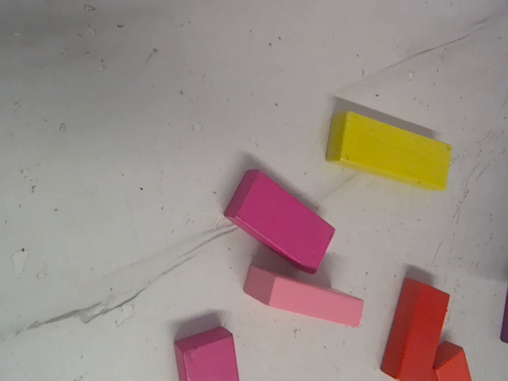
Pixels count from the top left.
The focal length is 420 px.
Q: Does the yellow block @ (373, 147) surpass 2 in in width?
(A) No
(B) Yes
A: (A) No
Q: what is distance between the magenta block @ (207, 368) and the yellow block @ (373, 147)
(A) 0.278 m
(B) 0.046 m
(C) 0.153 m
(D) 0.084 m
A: (C) 0.153 m
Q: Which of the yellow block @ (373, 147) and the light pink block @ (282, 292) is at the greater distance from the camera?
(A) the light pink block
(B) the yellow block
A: (B) the yellow block
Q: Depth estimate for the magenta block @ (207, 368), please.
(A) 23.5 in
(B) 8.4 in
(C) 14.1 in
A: (B) 8.4 in
